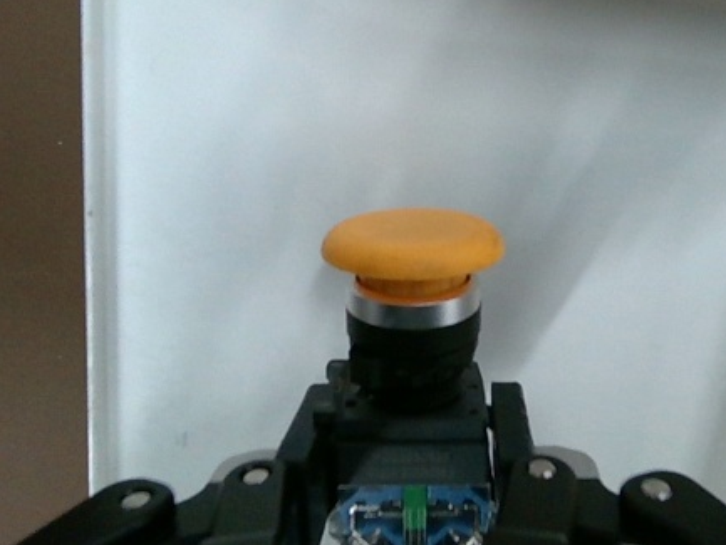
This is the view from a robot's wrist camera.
Estimate the physical length of the yellow cap from the picture. A rough figure will do. 4 centimeters
